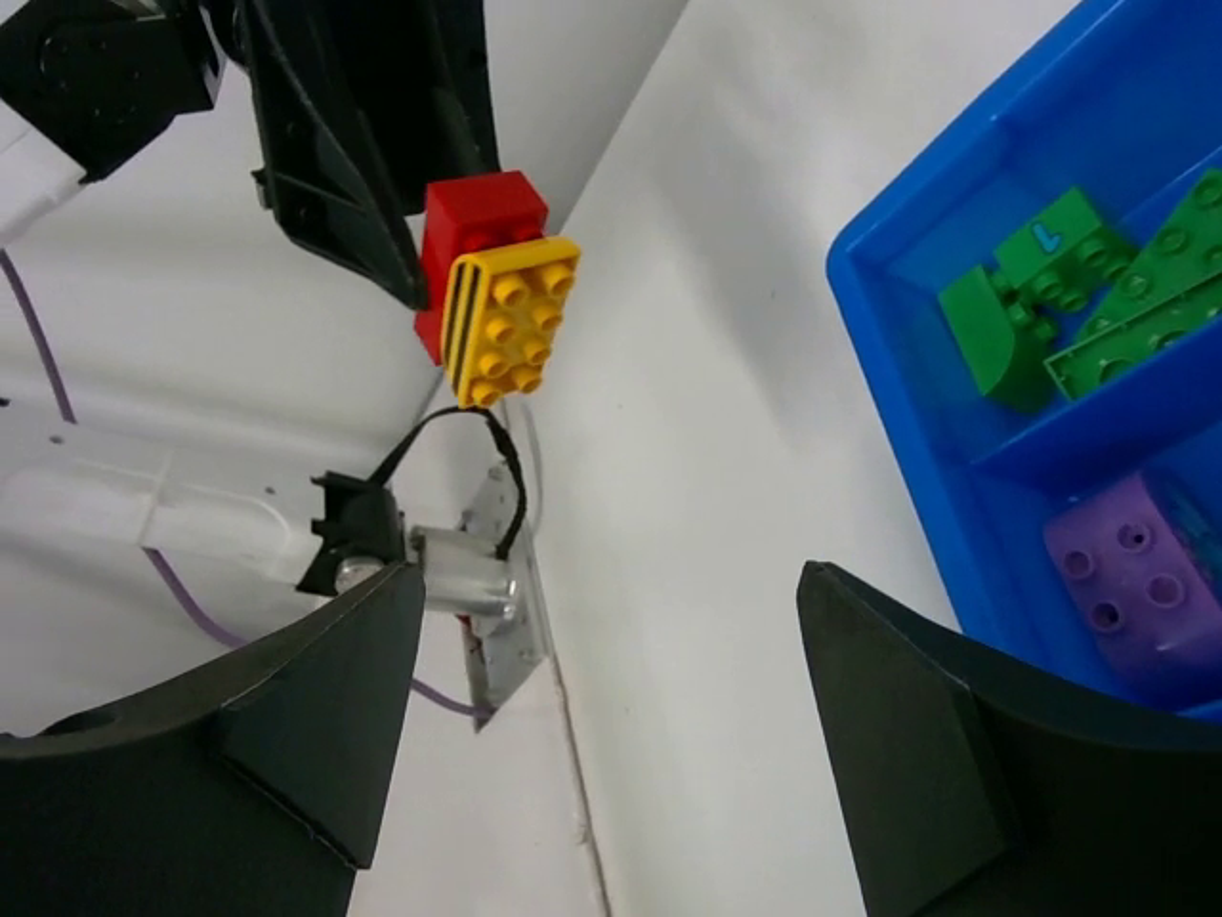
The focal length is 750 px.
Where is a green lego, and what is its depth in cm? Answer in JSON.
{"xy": [1066, 253], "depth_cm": 24.2}
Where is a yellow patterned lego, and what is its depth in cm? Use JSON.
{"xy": [506, 295], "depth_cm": 21.5}
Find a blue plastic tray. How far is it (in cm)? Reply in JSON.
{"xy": [1110, 109], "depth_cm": 22.1}
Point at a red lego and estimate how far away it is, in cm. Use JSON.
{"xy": [482, 211], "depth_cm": 22.2}
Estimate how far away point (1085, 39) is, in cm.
20.1
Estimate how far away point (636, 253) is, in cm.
54.7
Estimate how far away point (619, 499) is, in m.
0.505
